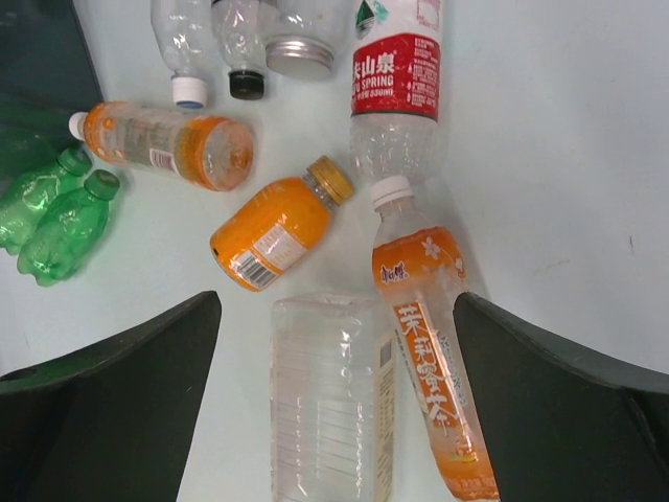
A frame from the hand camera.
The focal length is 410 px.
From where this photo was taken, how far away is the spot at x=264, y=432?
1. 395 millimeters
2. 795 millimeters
1. 395 millimeters
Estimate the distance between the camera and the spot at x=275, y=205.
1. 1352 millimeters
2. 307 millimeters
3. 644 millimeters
2. 307 millimeters
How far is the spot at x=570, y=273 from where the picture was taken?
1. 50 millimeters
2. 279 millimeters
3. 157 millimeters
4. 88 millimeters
2. 279 millimeters
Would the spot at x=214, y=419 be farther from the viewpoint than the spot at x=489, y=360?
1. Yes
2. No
1. Yes
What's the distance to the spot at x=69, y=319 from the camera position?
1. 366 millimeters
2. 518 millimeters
2. 518 millimeters
